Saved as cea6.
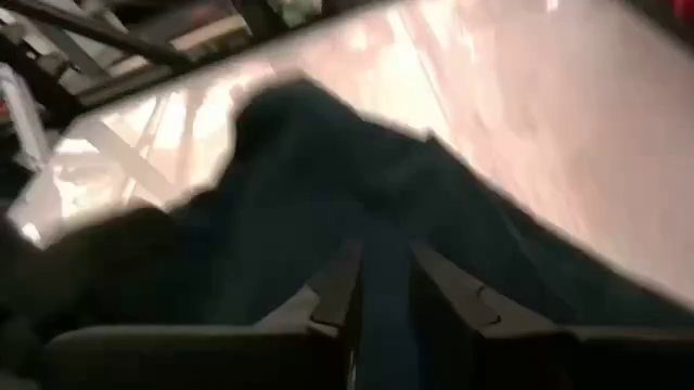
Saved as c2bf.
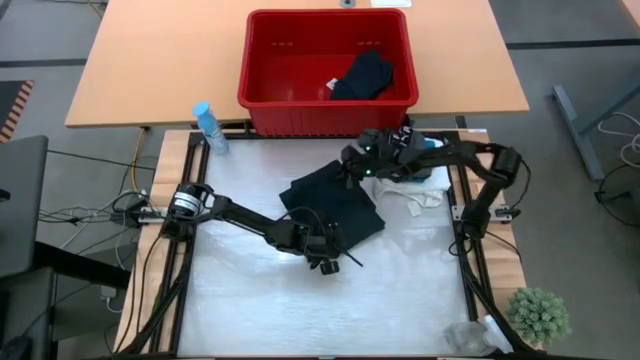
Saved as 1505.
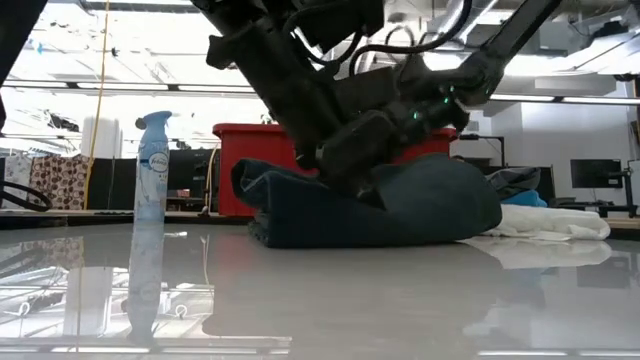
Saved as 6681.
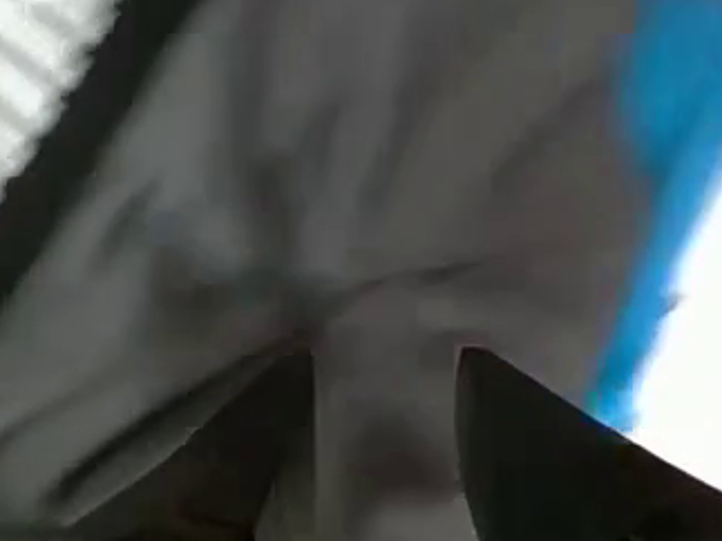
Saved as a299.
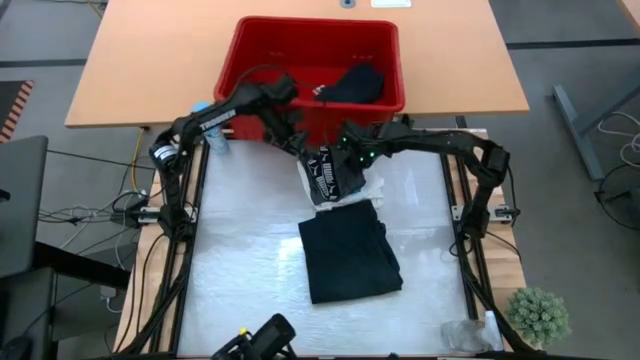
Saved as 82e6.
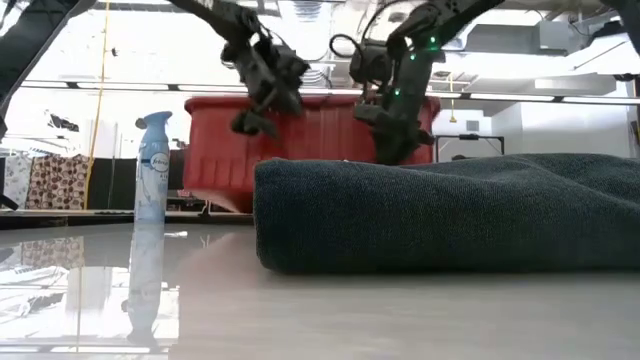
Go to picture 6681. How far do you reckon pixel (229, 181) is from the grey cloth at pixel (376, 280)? Around 36 mm.
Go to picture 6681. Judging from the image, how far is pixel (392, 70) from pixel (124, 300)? Approximately 70 mm.
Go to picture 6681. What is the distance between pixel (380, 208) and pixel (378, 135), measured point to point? Roughly 15 mm.
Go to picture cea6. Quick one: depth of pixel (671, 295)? The depth is 172 mm.
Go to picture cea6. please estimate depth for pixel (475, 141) I'd say 286 mm.
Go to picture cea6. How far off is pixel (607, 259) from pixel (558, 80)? approx 174 mm
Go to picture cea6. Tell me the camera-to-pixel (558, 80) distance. It's roughly 298 mm from the lens.
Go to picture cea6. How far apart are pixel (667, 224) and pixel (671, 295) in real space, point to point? Straight line: 44 mm.
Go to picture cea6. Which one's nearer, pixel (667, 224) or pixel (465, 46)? It's pixel (667, 224).
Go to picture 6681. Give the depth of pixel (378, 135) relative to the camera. That's 144 mm.
